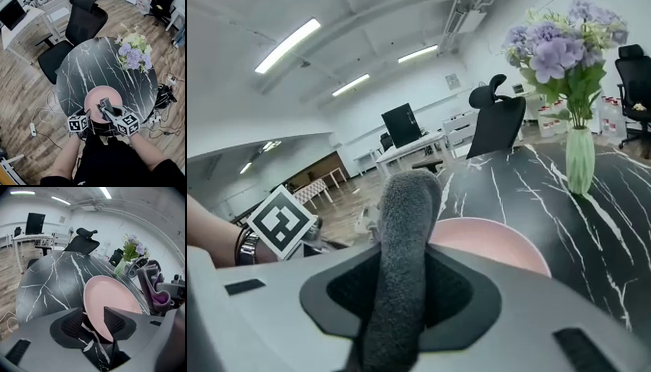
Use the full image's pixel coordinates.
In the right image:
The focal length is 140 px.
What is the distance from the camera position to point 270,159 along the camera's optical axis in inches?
156.81

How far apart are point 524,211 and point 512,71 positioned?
4072 mm

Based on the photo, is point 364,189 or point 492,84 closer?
point 492,84

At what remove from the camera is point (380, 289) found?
0.280ft

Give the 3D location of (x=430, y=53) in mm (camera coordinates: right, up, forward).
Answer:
(521, 4631, 3926)

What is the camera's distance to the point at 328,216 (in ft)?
9.355

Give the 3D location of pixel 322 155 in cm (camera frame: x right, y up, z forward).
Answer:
(-373.4, 112.2, 481.8)

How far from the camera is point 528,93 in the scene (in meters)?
2.389

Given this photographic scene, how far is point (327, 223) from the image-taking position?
2496 mm

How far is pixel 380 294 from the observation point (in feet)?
0.276

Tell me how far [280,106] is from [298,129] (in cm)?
82.4

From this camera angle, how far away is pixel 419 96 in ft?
15.236

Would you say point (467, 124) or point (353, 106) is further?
point (353, 106)

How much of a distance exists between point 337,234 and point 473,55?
5.958 meters

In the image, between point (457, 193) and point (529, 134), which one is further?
point (529, 134)

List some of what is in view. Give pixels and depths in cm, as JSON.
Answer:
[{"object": "plate", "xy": [497, 245], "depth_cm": 20.6}, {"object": "cloth", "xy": [401, 245], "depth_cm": 8.6}]

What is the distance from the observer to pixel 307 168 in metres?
4.743

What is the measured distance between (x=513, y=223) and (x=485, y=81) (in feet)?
17.077
